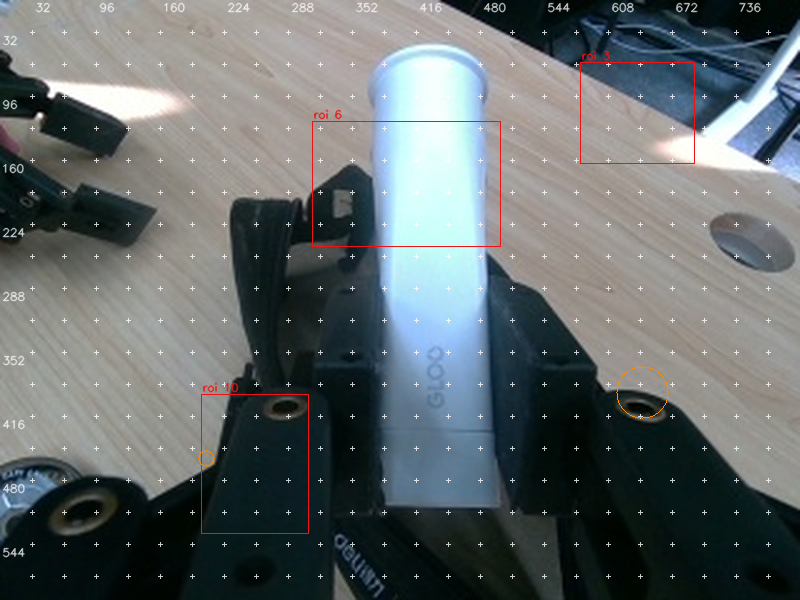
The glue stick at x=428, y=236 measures 2.1 centimetres across.
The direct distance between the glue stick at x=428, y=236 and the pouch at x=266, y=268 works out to 9.5 centimetres.
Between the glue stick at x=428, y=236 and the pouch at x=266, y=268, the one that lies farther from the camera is the pouch.
